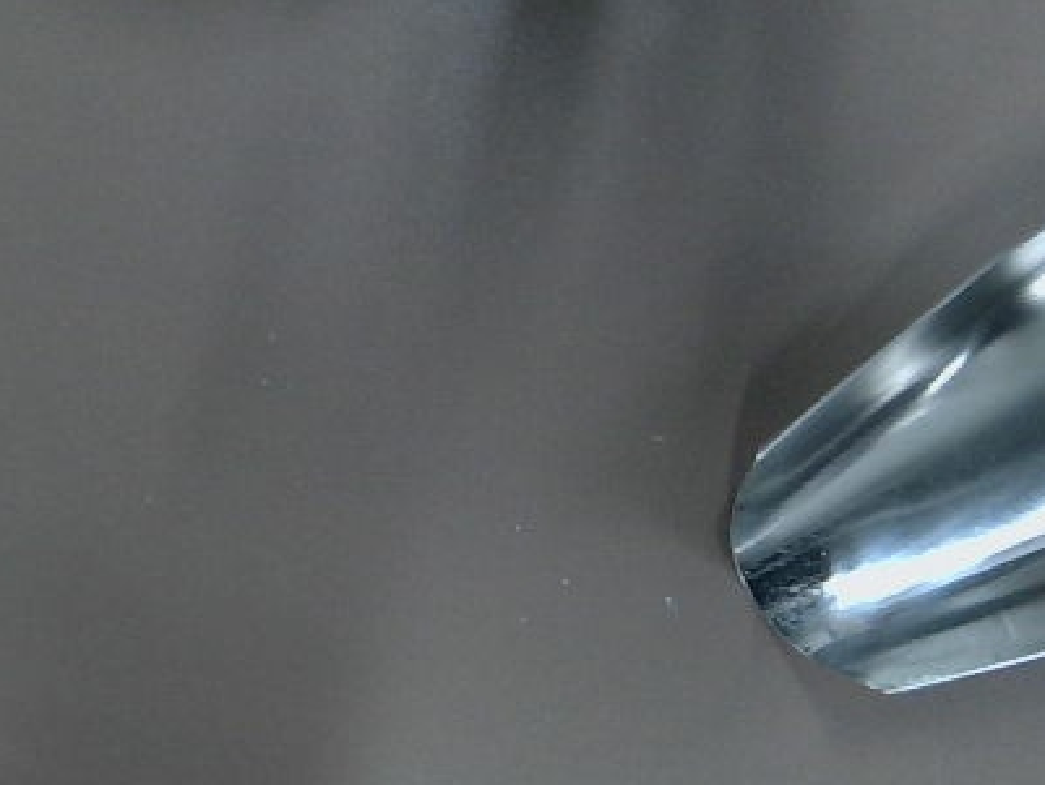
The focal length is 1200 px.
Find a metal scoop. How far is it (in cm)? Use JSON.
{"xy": [965, 515], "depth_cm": 29.4}
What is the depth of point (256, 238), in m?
0.324
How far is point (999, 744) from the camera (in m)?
0.313
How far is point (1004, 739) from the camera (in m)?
0.313
